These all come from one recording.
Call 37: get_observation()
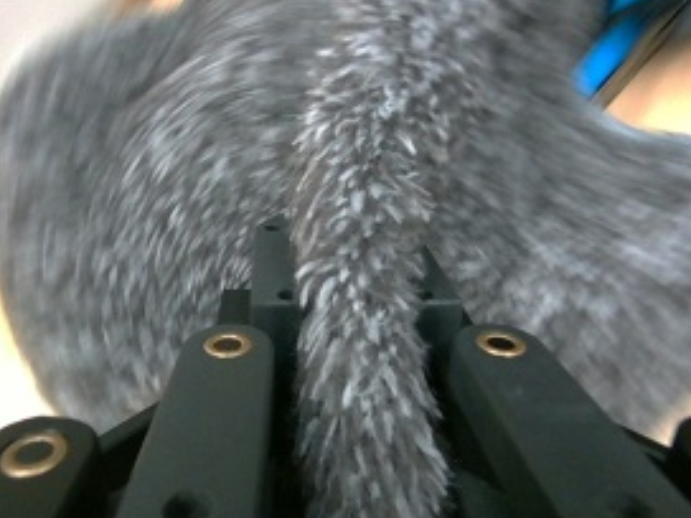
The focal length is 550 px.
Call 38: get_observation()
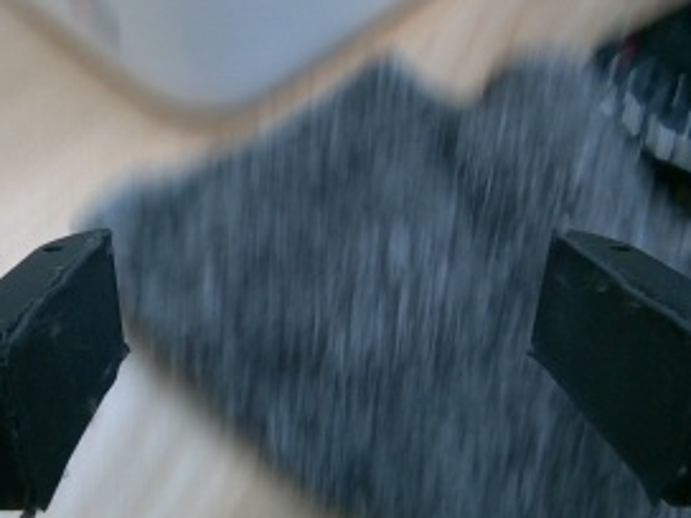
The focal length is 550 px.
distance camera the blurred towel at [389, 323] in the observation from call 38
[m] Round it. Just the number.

0.18

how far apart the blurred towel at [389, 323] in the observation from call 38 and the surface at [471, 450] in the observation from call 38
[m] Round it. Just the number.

0.04

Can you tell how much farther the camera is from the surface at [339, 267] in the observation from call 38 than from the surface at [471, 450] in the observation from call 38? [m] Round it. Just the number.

0.03

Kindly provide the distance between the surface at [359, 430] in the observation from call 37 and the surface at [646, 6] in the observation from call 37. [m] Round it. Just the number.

0.16

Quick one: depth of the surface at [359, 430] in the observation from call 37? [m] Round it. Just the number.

0.07

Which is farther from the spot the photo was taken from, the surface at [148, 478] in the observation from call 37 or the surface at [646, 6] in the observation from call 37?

surface at [646, 6] in the observation from call 37

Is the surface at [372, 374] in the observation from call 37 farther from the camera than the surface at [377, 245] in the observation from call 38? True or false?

false

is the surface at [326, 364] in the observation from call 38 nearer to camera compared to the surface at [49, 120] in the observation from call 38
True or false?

true

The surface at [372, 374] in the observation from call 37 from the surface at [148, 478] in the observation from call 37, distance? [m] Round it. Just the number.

0.03

